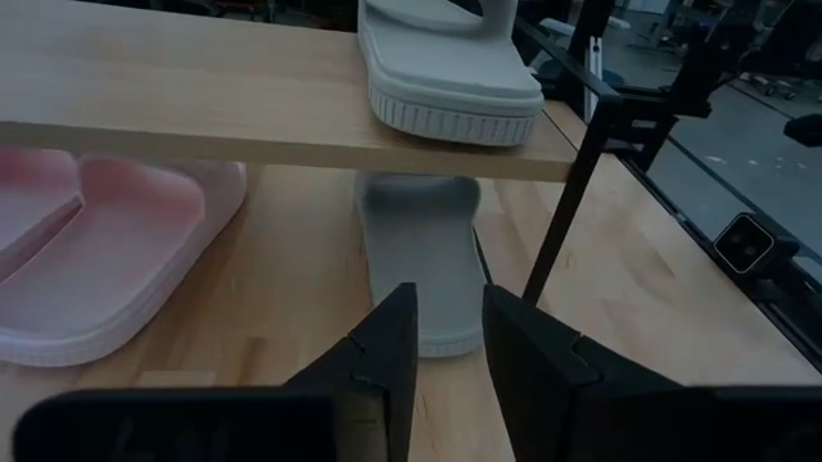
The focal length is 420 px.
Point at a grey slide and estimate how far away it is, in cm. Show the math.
Location: (415, 207)
Endpoints: (369, 265), (479, 260)
Apparent size = √((479 − 369)² + (265 − 260)²) = 110 px
Actual size ≈ 9.2 cm
Distance from the camera = focal length × actual size ÷ apparent size = 420 × 9.2 ÷ 110 = 35.1 cm
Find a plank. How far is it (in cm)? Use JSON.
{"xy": [132, 82], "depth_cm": 19.9}
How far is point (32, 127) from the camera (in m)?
0.16
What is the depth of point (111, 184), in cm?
31.4
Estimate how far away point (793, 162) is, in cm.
298.4
